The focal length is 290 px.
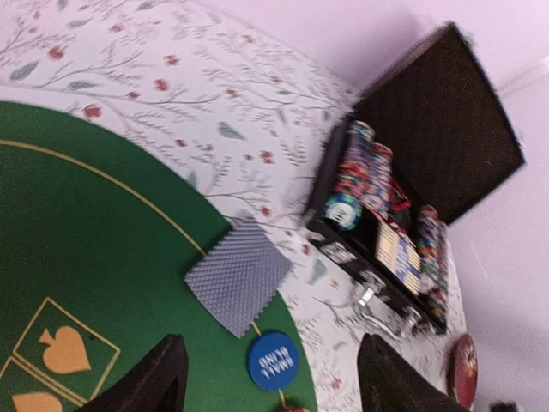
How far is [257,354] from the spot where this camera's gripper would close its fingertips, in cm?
12.5

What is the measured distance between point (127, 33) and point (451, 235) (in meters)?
0.745

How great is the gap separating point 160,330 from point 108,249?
6.3 centimetres

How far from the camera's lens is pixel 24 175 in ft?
0.473

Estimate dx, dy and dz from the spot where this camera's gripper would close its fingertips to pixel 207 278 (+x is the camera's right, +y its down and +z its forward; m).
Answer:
(-0.047, 0.003, 0.107)

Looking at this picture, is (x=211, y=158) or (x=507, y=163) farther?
(x=507, y=163)

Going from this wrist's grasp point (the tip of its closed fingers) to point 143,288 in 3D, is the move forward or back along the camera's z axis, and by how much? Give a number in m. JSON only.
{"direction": "forward", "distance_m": 0.080}

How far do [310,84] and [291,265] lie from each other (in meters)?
0.283

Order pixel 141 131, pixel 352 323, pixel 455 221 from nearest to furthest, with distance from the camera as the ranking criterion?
pixel 141 131, pixel 352 323, pixel 455 221

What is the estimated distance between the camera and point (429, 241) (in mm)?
389

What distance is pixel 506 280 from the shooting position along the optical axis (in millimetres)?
486

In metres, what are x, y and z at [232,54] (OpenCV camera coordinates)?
(-0.048, -0.181, 0.326)

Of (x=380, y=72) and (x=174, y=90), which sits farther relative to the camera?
(x=380, y=72)

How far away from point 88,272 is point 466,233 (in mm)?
724

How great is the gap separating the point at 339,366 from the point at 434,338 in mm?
244

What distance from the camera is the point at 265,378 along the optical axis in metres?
0.196

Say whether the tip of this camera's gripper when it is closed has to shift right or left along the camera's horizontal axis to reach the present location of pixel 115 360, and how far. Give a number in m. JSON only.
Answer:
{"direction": "left", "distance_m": 0.096}

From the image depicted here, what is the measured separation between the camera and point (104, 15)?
22.6 centimetres

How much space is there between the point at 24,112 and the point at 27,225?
8.6 centimetres

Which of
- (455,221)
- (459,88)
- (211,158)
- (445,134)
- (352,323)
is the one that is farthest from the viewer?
(455,221)

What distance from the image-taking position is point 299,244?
27.8 centimetres

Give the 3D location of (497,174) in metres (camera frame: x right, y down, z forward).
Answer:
(0.397, -0.048, 0.411)

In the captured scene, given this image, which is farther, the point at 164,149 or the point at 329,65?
the point at 329,65

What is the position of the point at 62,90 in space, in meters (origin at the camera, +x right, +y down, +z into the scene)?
(-0.167, -0.088, 0.179)

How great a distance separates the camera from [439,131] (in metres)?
0.386

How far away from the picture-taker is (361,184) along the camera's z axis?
0.309 meters

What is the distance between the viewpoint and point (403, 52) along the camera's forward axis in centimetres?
44.3
